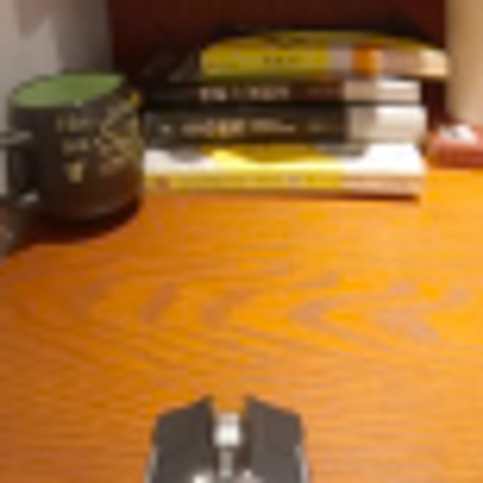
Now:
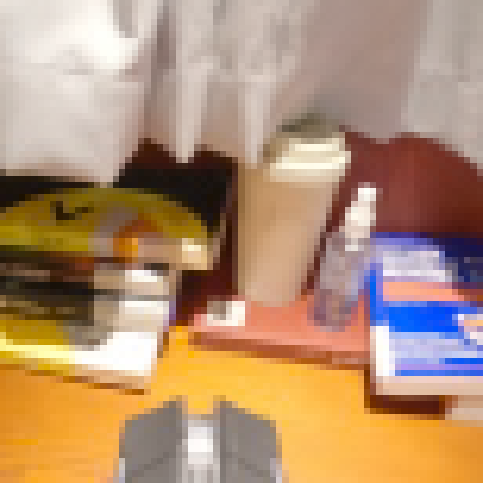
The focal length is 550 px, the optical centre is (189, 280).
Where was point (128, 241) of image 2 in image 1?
[369, 54]
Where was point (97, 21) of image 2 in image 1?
out of view
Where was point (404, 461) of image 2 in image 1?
out of view
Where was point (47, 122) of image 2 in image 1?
out of view
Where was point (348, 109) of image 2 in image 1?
out of view
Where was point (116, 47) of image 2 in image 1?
out of view
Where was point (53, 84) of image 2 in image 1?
out of view
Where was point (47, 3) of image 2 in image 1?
out of view
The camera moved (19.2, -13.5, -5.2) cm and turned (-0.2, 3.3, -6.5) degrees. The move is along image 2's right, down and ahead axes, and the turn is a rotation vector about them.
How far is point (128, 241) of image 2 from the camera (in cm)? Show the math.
Match in image 1: (369, 54)
Lens distortion: too large to triangulate
Depth ≈ 45.9 cm
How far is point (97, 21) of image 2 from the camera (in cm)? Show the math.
Match in image 1: out of view, so can't triangulate
Depth ≈ 29.5 cm
